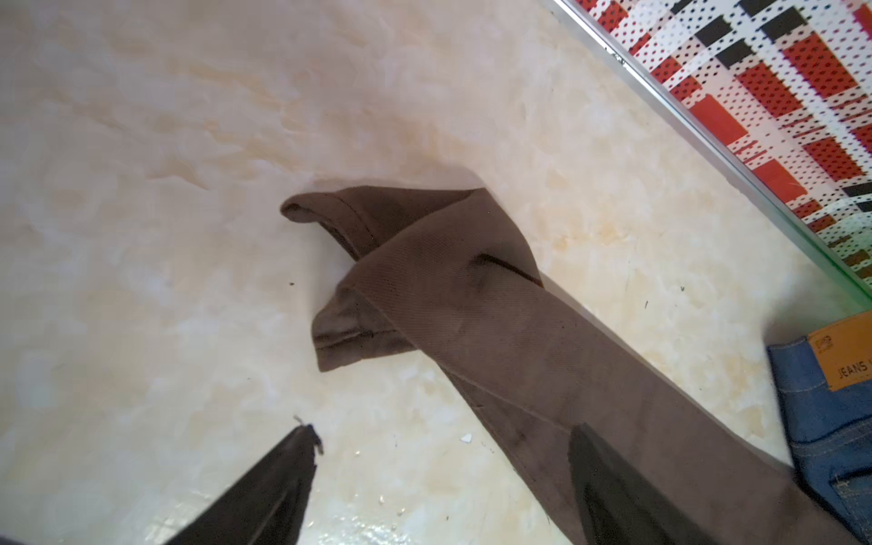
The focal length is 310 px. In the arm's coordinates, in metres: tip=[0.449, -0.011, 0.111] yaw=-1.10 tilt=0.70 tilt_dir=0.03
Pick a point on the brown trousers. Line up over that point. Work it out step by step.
Brown trousers: pixel (440, 290)
Where the gripper would land: (386, 382)
Offset right in the picture ≈ 0.023 m
Offset up in the picture ≈ 0.050 m
Picture right, in the arm's axes = (cos(yaw), sin(yaw)) = (cos(-1.10), sin(-1.10)) = (0.454, -0.891)
Picture up, in the arm's axes = (-sin(yaw), cos(yaw)) = (0.891, 0.454)
Move = offset right × picture right + offset up × picture up = 0.023 × (0.454, -0.891) + 0.050 × (0.891, 0.454) = (0.055, 0.002) m
New position = tip + move = (0.449, -0.011) + (0.055, 0.002) = (0.504, -0.009) m
Length of the move = √(0.055² + 0.002²) = 0.055 m
Lined up to begin with (within 0.02 m)? 0.055 ≥ 0.02, so no
